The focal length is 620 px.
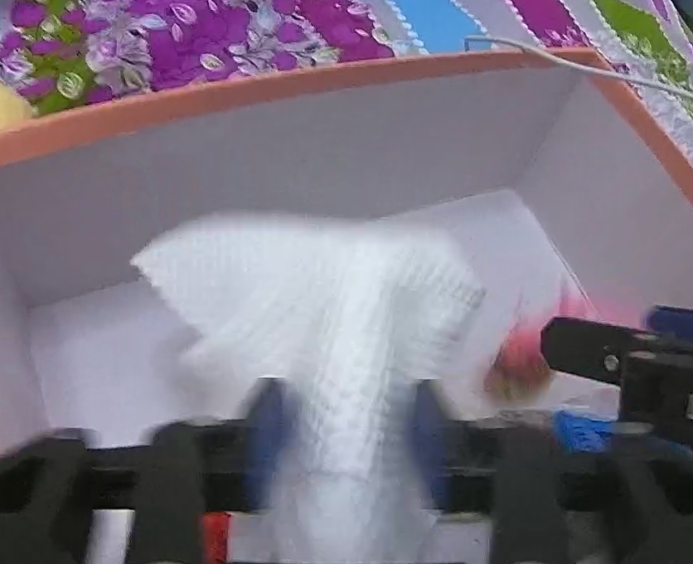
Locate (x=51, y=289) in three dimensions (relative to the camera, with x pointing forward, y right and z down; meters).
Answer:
(0.270, -0.139, 0.005)

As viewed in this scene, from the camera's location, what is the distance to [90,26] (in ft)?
1.222

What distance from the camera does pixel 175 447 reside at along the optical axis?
94mm

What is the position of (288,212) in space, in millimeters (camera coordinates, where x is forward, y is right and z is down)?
(306, -29, -34)

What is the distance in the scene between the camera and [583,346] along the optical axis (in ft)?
0.659

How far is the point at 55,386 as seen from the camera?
10.40 inches

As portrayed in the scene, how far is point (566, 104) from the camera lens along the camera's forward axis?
32.0 centimetres

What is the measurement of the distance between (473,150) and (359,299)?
0.671 ft

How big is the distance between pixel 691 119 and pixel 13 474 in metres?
0.565

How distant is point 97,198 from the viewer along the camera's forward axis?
0.234m

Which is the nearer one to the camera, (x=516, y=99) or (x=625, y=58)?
(x=516, y=99)

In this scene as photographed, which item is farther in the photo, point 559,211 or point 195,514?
point 559,211

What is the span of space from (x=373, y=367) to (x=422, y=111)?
17.6 cm

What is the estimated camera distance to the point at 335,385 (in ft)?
0.449

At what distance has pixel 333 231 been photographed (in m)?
0.163

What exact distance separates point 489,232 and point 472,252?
0.066ft

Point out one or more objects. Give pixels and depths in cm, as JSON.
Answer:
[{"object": "white textured cloth", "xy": [327, 302], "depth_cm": 15.5}, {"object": "open orange-rimmed box", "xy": [268, 94], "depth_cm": 23.4}]

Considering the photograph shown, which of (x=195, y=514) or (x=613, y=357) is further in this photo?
(x=613, y=357)
